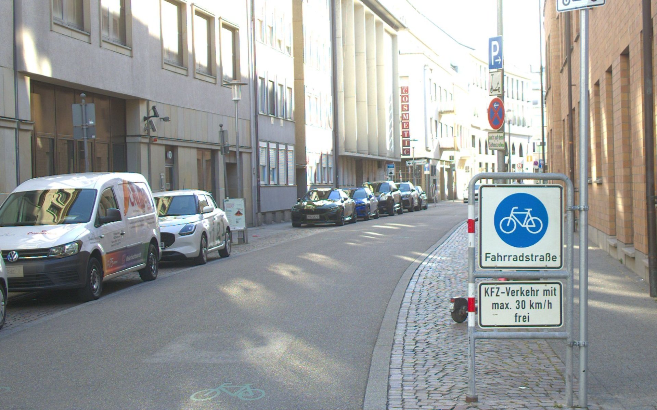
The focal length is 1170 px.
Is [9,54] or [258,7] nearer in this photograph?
[9,54]

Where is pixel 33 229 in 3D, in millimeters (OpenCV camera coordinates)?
(-4038, 391, 16180)

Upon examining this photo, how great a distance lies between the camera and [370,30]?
6651 centimetres

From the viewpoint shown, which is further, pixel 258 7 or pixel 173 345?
pixel 258 7

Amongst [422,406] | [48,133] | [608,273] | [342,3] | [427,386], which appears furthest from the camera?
[342,3]

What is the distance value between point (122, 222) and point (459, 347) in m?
7.35

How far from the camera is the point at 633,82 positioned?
63.7ft

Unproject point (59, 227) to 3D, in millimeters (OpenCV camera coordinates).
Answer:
(-3737, 370, 16385)

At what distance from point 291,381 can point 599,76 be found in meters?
19.6

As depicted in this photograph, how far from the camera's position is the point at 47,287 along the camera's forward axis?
51.3ft

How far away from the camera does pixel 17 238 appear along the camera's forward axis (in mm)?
15978

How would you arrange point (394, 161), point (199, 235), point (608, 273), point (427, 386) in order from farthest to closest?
point (394, 161), point (199, 235), point (608, 273), point (427, 386)

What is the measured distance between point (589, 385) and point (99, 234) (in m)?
8.93

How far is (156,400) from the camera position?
337 inches

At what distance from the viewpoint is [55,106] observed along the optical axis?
26.2m

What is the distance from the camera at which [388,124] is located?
73.6 metres

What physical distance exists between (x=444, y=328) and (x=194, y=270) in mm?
9644

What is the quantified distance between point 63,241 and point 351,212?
2727 cm

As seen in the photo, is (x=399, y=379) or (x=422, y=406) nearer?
(x=422, y=406)

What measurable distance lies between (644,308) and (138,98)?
19.9m

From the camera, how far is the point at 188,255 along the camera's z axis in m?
22.5

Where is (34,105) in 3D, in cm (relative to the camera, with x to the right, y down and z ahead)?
(-591, -192, 2375)

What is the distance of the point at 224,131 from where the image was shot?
38140 millimetres
